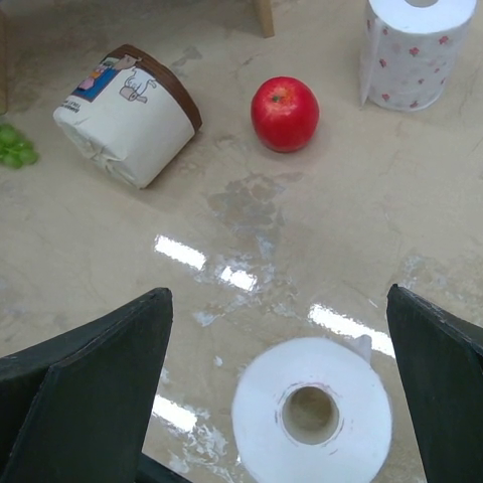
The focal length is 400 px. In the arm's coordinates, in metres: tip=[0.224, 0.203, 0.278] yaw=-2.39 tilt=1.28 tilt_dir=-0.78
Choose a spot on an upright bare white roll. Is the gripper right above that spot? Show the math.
Upright bare white roll: pixel (310, 412)
Going straight down, the gripper lands at: (302, 351)
Error right in the picture ≈ 0.005 m
Error up in the picture ≈ -0.040 m
Picture right, in the arm's axes = (cos(yaw), sin(yaw)) = (cos(-2.39), sin(-2.39)) = (-0.731, -0.683)
Picture up, in the arm's axes = (-sin(yaw), cos(yaw)) = (0.683, -0.731)
Move = error right × picture right + error up × picture up = 0.005 × (-0.731, -0.683) + (-0.040) × (0.683, -0.731) = (-0.031, 0.026) m
New position = tip + move = (0.224, 0.203) + (-0.031, 0.026) = (0.193, 0.229) m
Distance to move = √((-0.031)² + 0.026²) = 0.040 m
Lined up (within 0.02 m)? 0.040 ≥ 0.02, so no
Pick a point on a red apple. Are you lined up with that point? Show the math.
Red apple: pixel (285, 113)
Going straight down, the gripper lands at: (302, 351)
Error right in the picture ≈ -0.016 m
Error up in the picture ≈ 0.250 m
Picture right, in the arm's axes = (cos(yaw), sin(yaw)) = (cos(-2.39), sin(-2.39)) = (-0.731, -0.683)
Picture up, in the arm's axes = (-sin(yaw), cos(yaw)) = (0.683, -0.731)
Move = error right × picture right + error up × picture up = -0.016 × (-0.731, -0.683) + 0.250 × (0.683, -0.731) = (0.182, -0.172) m
New position = tip + move = (0.224, 0.203) + (0.182, -0.172) = (0.406, 0.031) m
Distance to move = √(0.182² + (-0.172)²) = 0.250 m
Lined up (within 0.02 m)? 0.250 ≥ 0.02, so no
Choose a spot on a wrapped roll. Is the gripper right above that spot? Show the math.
Wrapped roll: pixel (131, 111)
Going straight down, the gripper lands at: (302, 351)
Error right in the picture ≈ -0.169 m
Error up in the picture ≈ 0.238 m
Picture right, in the arm's axes = (cos(yaw), sin(yaw)) = (cos(-2.39), sin(-2.39)) = (-0.731, -0.683)
Picture up, in the arm's axes = (-sin(yaw), cos(yaw)) = (0.683, -0.731)
Move = error right × picture right + error up × picture up = -0.169 × (-0.731, -0.683) + 0.238 × (0.683, -0.731) = (0.286, -0.059) m
New position = tip + move = (0.224, 0.203) + (0.286, -0.059) = (0.510, 0.144) m
Distance to move = √(0.286² + (-0.059)²) = 0.292 m
Lined up (within 0.02 m)? 0.292 ≥ 0.02, so no
